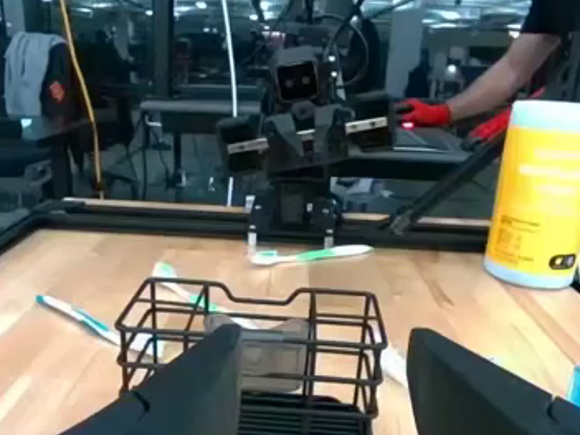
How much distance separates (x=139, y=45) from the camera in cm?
330.8

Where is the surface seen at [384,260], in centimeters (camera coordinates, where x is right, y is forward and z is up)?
(12.7, 72.7, -5.9)

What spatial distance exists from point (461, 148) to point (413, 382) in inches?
47.89

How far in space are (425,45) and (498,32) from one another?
0.47 metres

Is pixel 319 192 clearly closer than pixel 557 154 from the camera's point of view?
No

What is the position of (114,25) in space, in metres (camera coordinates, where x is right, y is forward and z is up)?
(-1.058, 3.261, 1.148)

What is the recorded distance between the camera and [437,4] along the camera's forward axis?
360.6 cm

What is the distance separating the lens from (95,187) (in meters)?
2.65

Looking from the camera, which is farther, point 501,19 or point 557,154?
point 501,19

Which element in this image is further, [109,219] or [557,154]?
[109,219]

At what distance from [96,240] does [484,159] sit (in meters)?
0.54

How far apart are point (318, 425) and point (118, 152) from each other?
315.7 centimetres

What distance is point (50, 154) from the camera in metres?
2.23

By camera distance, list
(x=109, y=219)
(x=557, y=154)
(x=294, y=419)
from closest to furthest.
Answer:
1. (x=294, y=419)
2. (x=557, y=154)
3. (x=109, y=219)

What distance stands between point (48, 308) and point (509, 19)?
3.78m

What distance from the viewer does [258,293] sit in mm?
592

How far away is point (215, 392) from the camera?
0.08 meters

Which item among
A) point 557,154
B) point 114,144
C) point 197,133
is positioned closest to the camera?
point 557,154

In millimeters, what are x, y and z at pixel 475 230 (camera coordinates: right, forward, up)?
(278, 813, -21)

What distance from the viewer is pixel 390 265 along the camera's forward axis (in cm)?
70.7

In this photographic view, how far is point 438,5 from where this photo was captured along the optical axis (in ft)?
11.84

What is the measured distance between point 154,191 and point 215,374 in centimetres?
327.2

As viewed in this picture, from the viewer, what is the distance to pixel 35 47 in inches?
118.01
